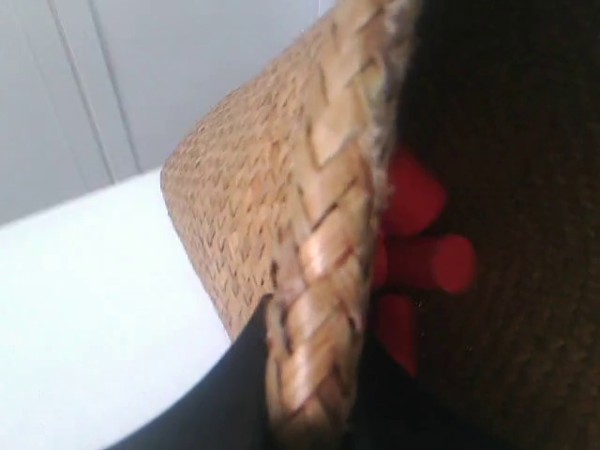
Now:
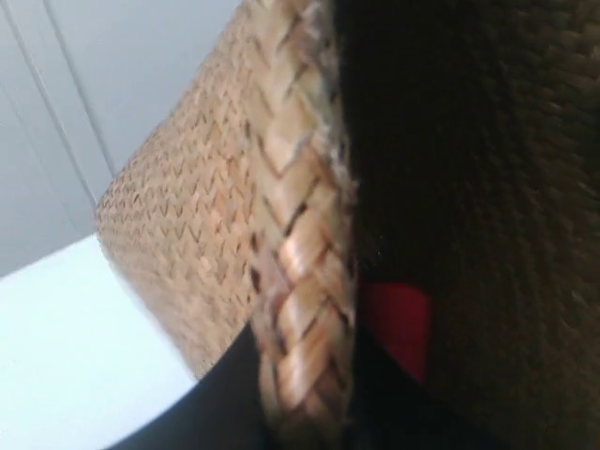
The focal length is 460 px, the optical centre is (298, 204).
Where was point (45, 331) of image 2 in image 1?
[60, 276]
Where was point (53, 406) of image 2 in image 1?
[66, 350]
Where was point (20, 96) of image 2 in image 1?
[51, 33]
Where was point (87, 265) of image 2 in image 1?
[105, 215]
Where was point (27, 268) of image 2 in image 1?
[44, 212]
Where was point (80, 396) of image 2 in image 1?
[93, 342]
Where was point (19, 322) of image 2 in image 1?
[34, 265]
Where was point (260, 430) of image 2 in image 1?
on the gripper
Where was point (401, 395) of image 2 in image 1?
on the gripper
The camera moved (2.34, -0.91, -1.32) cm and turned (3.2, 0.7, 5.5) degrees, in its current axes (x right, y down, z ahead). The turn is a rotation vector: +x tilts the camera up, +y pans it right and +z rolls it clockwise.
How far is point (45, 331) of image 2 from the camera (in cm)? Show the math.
Match in image 1: (60, 276)
Lens distortion: small
Corrected for the turn = (60, 276) rotated by (-3.2, -0.7, -5.5) degrees = (59, 326)
Parallax in x = 59 − 45 = 14 px
Pixels from centre = 59 − 298 = -239 px
Depth = (focal length × move right − pixels from centre × move ahead) / parallax = (460 × 2.34 − (-239) × (-1.32)) / 14 = (1076.4 − 315.48) / 14 = 760.92 / 14 = 54.4 cm
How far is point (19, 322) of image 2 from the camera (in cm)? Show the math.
Match in image 1: (34, 265)
Lens distortion: small
Corrected for the turn = (34, 265) rotated by (-3.2, -0.7, -5.5) degrees = (32, 318)
Parallax in x = 32 − 19 = 13 px
Pixels from centre = 32 − 298 = -266 px
Depth = (focal length × move right − pixels from centre × move ahead) / parallax = (460 × 2.34 − (-266) × (-1.32)) / 13 = (1076.4 − 351.12) / 13 = 725.28 / 13 = 55.8 cm
